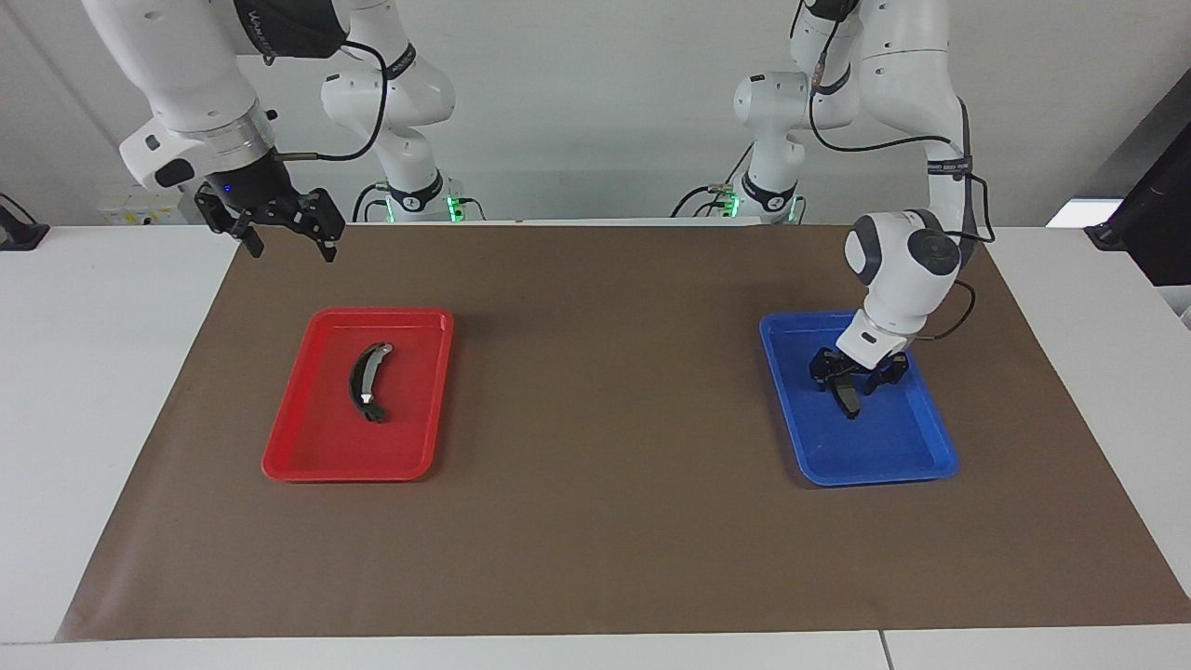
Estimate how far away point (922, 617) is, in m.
0.804
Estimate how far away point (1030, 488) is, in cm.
92.1
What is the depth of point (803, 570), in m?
0.839
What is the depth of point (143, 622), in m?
0.777
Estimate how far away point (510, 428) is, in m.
0.963
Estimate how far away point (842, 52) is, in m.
0.997
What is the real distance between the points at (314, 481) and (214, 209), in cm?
44.2
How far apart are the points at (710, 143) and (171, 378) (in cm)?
155.9
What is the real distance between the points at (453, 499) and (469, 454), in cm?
7.6
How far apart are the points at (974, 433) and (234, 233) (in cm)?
115.1
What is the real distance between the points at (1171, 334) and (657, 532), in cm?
110.8
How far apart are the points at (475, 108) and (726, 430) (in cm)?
124.7
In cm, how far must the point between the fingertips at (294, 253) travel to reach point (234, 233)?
6.7
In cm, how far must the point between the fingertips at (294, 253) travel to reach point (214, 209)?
9.6
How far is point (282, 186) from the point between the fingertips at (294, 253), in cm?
12.8
